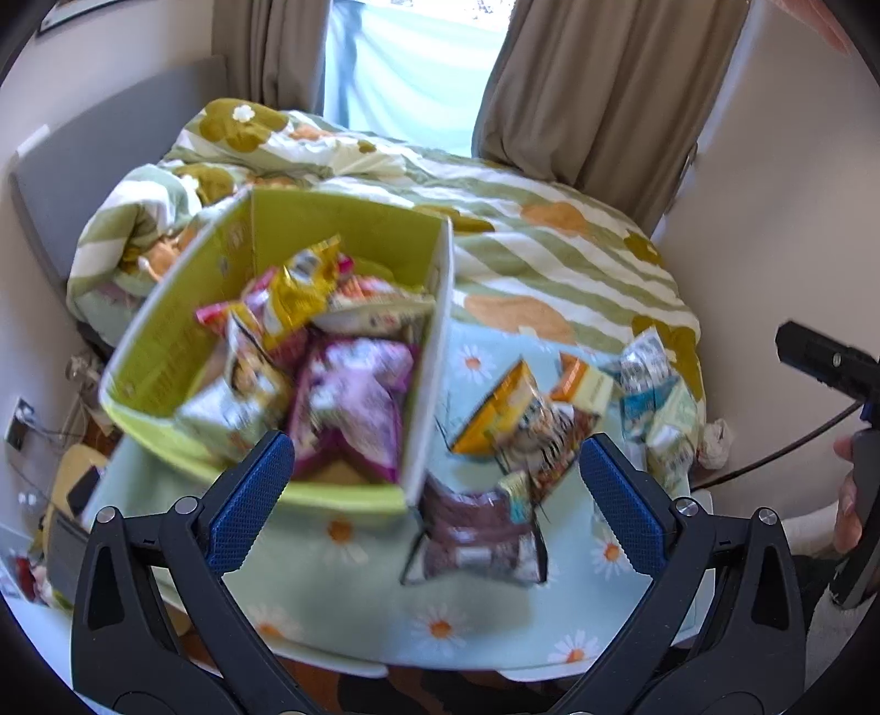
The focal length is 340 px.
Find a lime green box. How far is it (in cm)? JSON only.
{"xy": [160, 358], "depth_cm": 23.0}
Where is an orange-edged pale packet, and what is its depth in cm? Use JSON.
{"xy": [496, 418], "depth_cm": 30.5}
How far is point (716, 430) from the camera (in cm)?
72.0
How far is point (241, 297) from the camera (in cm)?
37.1
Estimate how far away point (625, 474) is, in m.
0.07
